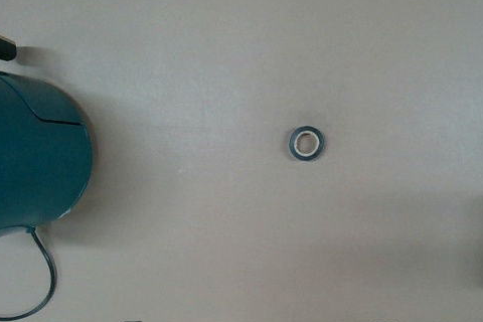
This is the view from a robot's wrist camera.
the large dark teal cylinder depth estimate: 0.434 m
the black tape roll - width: 0.054 m
